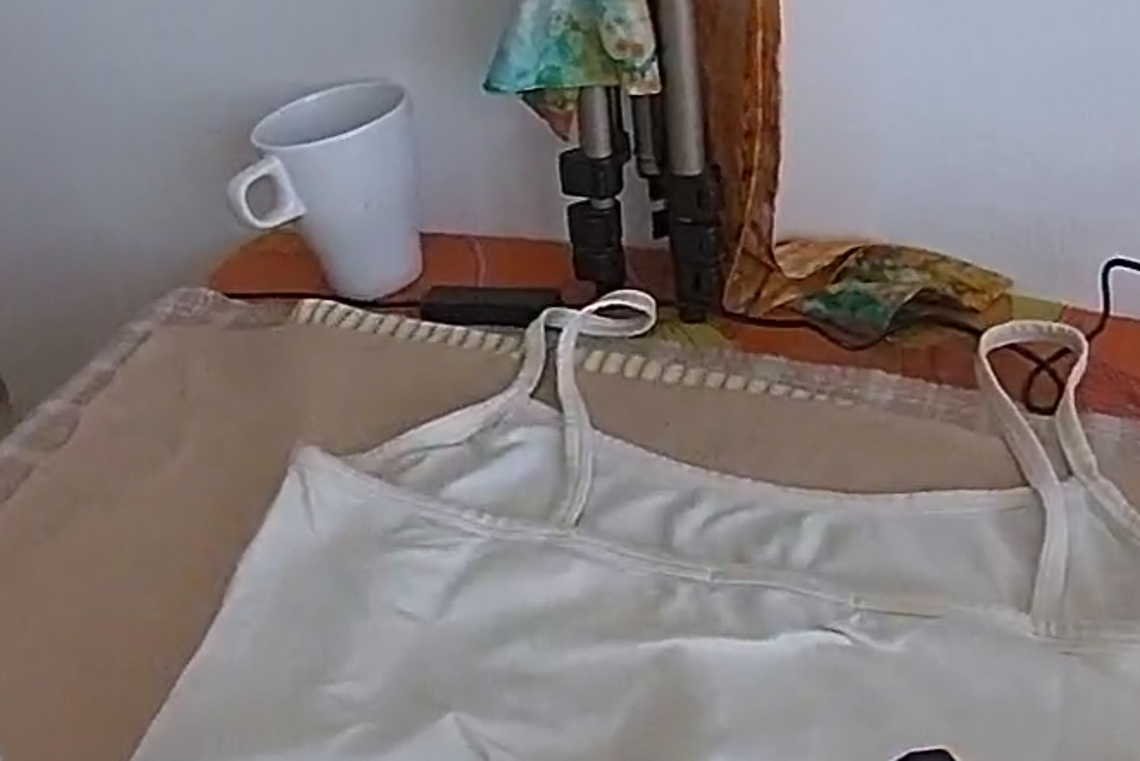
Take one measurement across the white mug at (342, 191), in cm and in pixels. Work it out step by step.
Actual span ≈ 9.4 cm
Edge pixels: (230, 199), (414, 187)
Apparent span = √((414 - 230)² + (199 - 187)²) = 184 px
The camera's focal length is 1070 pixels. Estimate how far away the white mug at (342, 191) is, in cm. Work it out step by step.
Depth = focal length · actual span / apparent span = 1070 · 9.4 / 184 = 54.7 cm
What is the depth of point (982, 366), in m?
0.390
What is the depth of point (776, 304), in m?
0.473
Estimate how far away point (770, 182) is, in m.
0.435
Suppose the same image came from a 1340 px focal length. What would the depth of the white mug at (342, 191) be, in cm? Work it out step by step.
Depth = focal length · actual span / apparent span = 1340 · 9.4 / 184 = 68.5 cm
